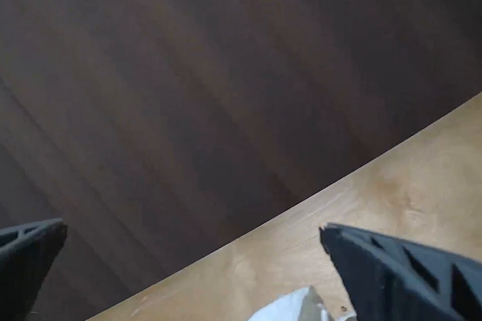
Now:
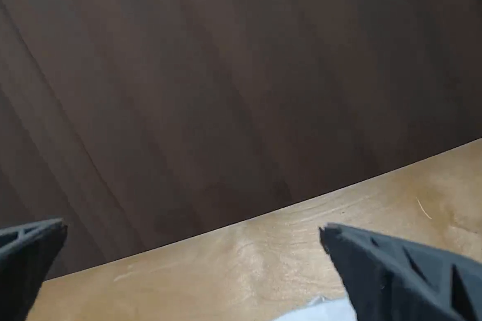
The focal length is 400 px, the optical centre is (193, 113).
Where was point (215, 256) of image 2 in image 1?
[215, 276]
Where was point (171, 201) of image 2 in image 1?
[186, 230]
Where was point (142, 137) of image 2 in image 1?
[146, 173]
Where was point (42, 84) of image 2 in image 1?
[45, 141]
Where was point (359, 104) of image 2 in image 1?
[343, 104]
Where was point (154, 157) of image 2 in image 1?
[161, 190]
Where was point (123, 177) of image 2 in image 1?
[136, 215]
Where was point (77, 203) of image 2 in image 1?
[99, 247]
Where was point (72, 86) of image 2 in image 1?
[73, 138]
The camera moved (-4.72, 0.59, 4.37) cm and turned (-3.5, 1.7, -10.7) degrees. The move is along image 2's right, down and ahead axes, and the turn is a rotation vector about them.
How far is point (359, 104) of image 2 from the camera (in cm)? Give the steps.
Same point in image 1: (343, 104)
Lens distortion: small
Corrected for the turn = (343, 104) rotated by (3.5, -1.7, 10.7) degrees = (331, 107)
Disparity in x = 331 - 359 = -28 px
Pixels from centre = 331 - 193 = 138 px
Depth = (focal length · move right - pixels from centre · move ahead) / disparity = (400 · (-4.72) - 138 · 4.37) / (-28) = (-1888 - 603.06) / (-28) = -2491.06 / (-28) = 89.0 cm
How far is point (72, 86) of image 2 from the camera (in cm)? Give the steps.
Same point in image 1: (73, 138)
Lens distortion: small
Corrected for the turn = (73, 138) rotated by (3.5, -1.7, 10.7) degrees = (60, 90)
Disparity in x = 60 - 72 = -12 px
Pixels from centre = 60 - 193 = -133 px
Depth = (focal length · move right - pixels from centre · move ahead) / disparity = (400 · (-4.72) - (-133) · 4.37) / (-12) = (-1888 - (-581.21)) / (-12) = -1306.79 / (-12) = 108.9 cm
